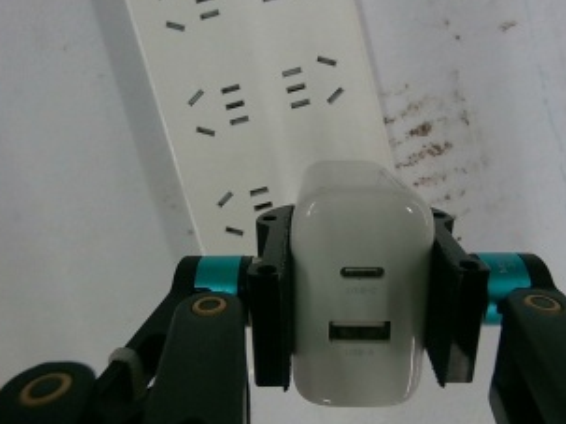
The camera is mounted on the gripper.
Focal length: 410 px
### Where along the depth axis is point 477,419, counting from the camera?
approx. 20.2 cm

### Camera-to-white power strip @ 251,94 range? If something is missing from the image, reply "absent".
approx. 16.2 cm

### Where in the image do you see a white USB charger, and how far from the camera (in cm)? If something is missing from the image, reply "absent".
361,292, 8.5 cm

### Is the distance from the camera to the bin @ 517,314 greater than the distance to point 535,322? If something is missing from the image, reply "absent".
absent

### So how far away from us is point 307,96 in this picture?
approx. 16.0 cm

